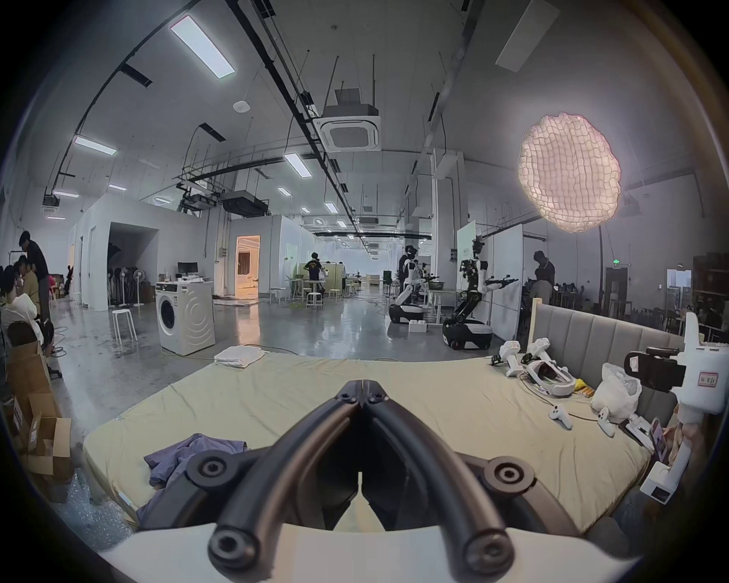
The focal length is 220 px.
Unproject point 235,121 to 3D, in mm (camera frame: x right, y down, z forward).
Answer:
(-3461, -4576, 3848)

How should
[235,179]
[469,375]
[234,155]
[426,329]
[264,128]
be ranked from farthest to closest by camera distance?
[235,179], [234,155], [264,128], [426,329], [469,375]

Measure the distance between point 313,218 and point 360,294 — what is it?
10.906 ft

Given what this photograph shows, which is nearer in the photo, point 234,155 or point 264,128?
point 264,128

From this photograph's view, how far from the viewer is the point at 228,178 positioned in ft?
19.290

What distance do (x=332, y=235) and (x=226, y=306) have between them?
4.220 m

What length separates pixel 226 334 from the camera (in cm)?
291.3

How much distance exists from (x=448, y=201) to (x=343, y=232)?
3.705 metres

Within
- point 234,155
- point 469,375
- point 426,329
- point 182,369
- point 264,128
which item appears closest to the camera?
point 469,375

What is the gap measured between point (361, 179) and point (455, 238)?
13.943ft

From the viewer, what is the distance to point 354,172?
23.930ft

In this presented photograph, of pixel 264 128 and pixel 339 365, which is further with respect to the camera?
pixel 264 128

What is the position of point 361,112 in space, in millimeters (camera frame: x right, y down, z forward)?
(-49, -2663, 2451)

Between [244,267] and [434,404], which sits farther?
[244,267]

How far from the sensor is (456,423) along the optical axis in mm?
605

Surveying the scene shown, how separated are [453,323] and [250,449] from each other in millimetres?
2880

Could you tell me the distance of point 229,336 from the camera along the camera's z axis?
288.7cm

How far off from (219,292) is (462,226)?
27.036 feet

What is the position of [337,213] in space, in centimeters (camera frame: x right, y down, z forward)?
(-99.3, -288.1, 748.3)

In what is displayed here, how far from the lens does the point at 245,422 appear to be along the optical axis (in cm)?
55.5

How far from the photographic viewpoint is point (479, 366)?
1.083 m

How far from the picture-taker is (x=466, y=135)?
4601 millimetres

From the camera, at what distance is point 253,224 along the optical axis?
22.031 ft
